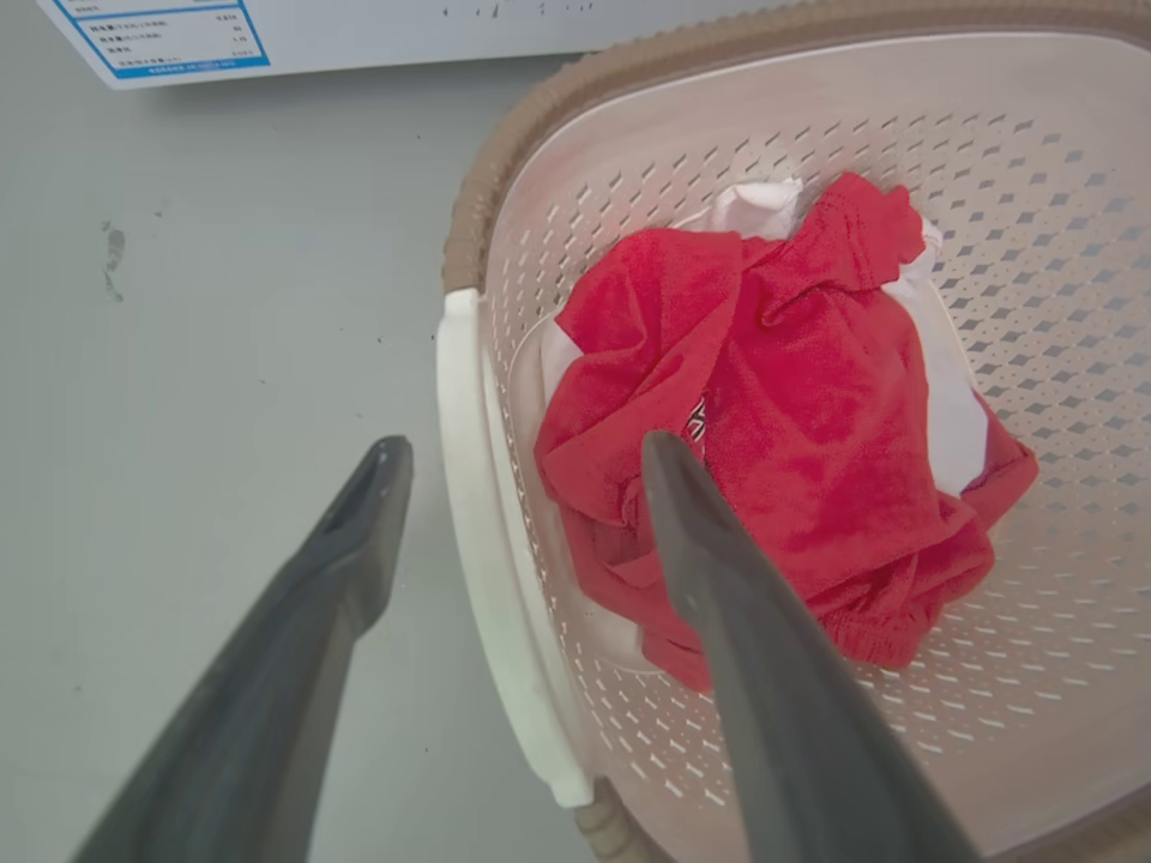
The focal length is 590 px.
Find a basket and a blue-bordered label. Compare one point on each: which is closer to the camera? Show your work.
Basket: pixel (1097, 705), depth ≈ 20.9 cm
Blue-bordered label: pixel (154, 37), depth ≈ 25.8 cm
Compare the depths: 20.9 < 25.8
Answer: basket
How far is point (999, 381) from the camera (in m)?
0.309
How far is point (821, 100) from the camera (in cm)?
22.7
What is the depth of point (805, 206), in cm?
28.2
